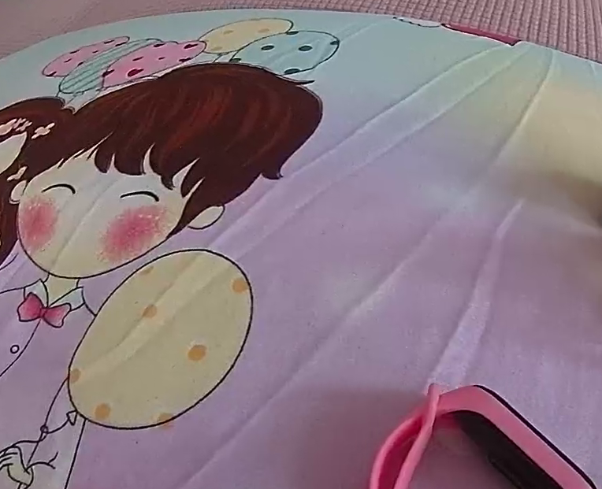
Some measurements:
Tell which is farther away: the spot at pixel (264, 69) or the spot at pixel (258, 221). The spot at pixel (264, 69).
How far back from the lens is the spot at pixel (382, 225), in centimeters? 15.9 centimeters.
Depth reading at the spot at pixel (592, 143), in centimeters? 18.4 centimeters.
